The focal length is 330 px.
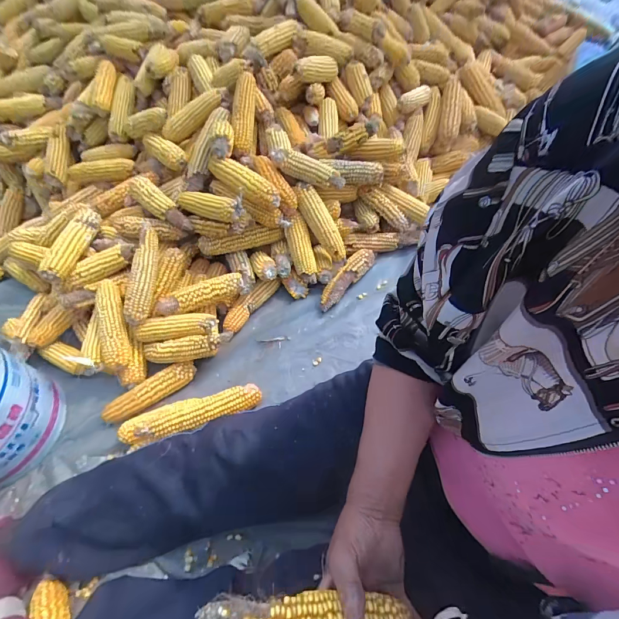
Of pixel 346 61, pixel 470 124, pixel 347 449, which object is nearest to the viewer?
pixel 347 449

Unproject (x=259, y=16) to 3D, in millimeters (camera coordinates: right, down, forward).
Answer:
(-109, -643, 728)

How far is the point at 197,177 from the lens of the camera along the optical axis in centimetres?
70.5

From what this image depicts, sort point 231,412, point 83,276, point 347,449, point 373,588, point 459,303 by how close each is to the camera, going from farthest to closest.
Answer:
point 83,276 → point 231,412 → point 347,449 → point 373,588 → point 459,303

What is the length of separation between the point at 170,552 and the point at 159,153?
2.529ft

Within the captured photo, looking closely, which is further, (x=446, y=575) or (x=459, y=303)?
(x=446, y=575)

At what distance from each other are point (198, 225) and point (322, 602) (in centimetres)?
64.6

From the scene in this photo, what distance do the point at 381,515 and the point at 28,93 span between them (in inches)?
50.08

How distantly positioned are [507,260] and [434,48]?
1054 millimetres

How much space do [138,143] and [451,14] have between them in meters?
1.02

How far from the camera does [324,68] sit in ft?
2.56

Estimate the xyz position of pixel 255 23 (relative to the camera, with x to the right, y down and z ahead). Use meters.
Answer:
(-0.122, -0.650, 0.755)

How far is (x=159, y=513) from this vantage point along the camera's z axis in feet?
1.59

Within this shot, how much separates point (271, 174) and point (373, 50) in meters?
0.46

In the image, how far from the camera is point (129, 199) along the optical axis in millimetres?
781

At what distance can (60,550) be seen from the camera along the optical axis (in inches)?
19.29

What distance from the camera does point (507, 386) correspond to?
25.2cm

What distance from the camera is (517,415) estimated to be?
9.77 inches

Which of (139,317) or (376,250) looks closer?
(139,317)

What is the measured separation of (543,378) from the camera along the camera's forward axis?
0.22 meters

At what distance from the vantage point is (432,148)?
90.7 centimetres

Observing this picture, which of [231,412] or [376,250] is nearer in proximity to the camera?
[231,412]

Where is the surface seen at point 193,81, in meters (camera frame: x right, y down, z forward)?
(-0.253, -0.499, 0.727)
